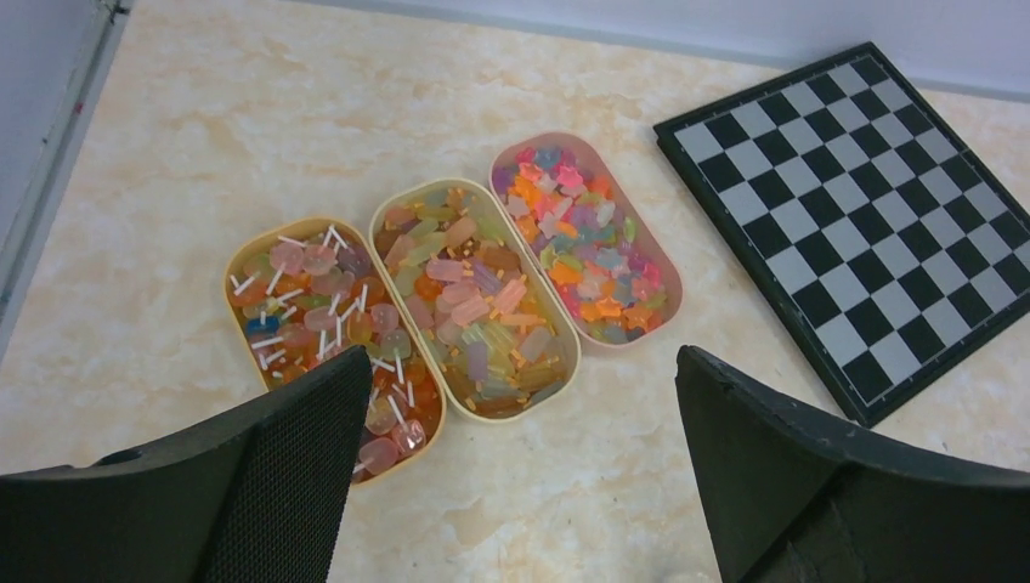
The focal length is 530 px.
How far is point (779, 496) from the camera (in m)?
0.089
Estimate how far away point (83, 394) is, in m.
0.354
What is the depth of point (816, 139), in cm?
51.7
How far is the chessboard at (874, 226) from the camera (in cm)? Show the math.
Actual size ≈ 31.4 cm
Edges: (773, 80), (966, 357)
Size in the image = √((966 − 773)² + (357 − 80)²) = 338 px
Depth = focal length × actual size ÷ size in the image = 530 × 31.4 ÷ 338 = 49.2 cm
